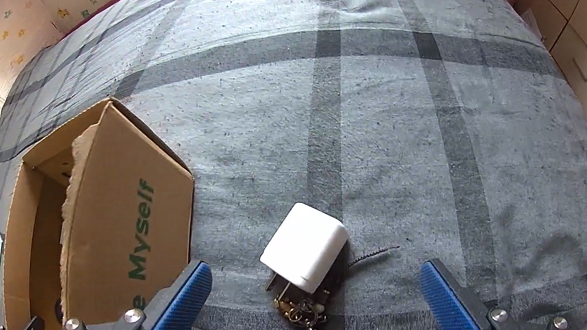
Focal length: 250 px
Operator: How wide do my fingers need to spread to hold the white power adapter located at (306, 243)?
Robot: 44 millimeters, roughly.
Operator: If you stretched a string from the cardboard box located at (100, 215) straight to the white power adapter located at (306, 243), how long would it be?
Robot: About 127 millimeters apart.
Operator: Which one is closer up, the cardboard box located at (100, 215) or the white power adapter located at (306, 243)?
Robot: The cardboard box is closer to the camera.
